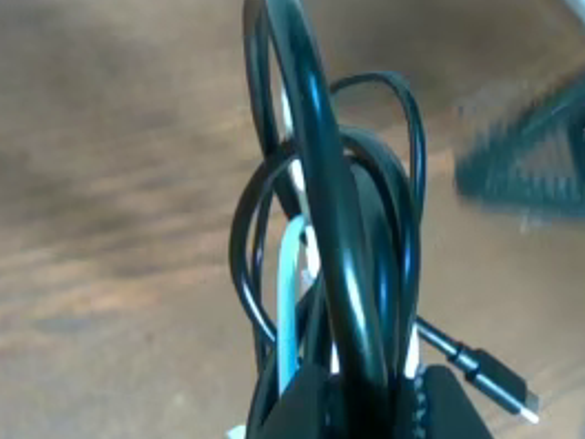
Which of pixel [32, 384] and pixel [555, 369] is at the front, depth-wise?
pixel [32, 384]
For this image, determine the depth of pixel [481, 1]. I need it in millimetres.
559
What's the spatial distance between pixel [54, 329] and pixel [539, 191] in millimetres?
246
i need the depth for pixel [506, 25]
I need it in millimetres.
564
What's the range from the camera to pixel [539, 191] in millimetres?
273
does the camera sit more than 300 millimetres from pixel [54, 329]
Yes or no?
Yes.
Let me check the distance from pixel [555, 369] to pixel [506, 25]. I need it in millimetres.
272
Measure the straight-line distance from pixel [32, 384] to pixel [253, 358]. I need it in millimetres.
111
